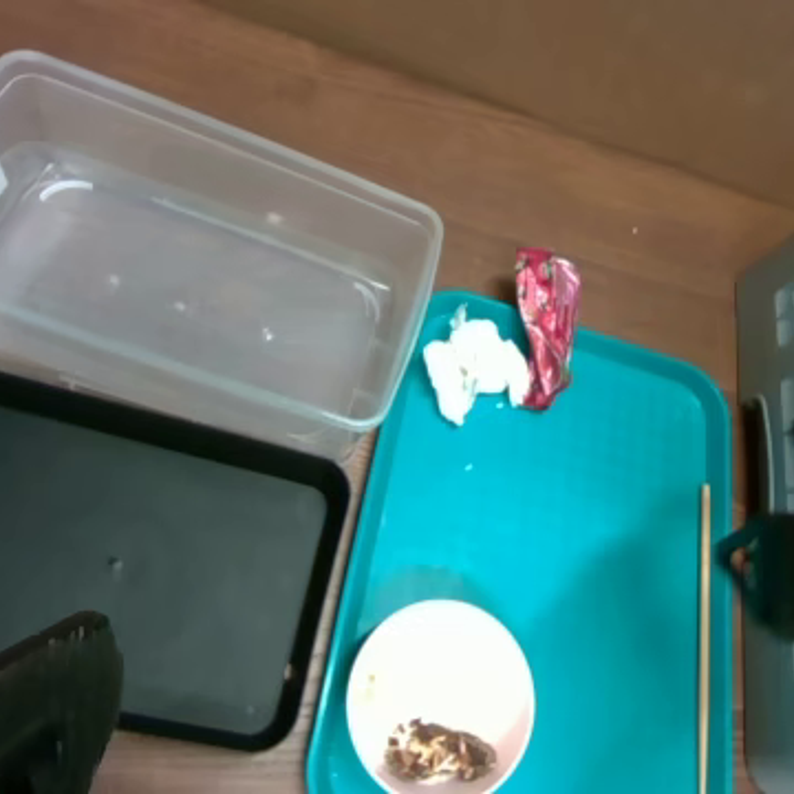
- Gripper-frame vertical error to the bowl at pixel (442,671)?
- 30.4 cm down
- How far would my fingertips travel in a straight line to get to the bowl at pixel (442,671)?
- 41.4 cm
